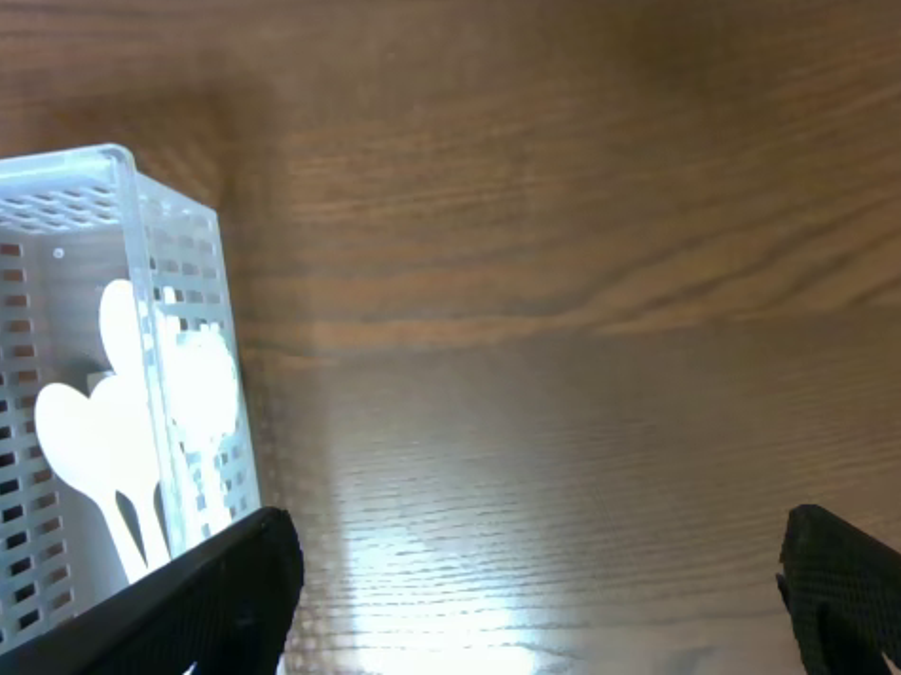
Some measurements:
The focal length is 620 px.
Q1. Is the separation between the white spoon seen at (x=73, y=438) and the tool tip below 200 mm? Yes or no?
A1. no

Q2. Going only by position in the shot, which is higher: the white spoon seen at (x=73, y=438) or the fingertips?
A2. the white spoon seen at (x=73, y=438)

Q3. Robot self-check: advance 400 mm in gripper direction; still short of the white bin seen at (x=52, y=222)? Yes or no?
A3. no

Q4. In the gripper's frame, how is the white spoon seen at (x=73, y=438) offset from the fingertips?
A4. left: 242 mm, down: 114 mm and forward: 195 mm

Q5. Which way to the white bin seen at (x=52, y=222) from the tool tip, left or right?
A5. left

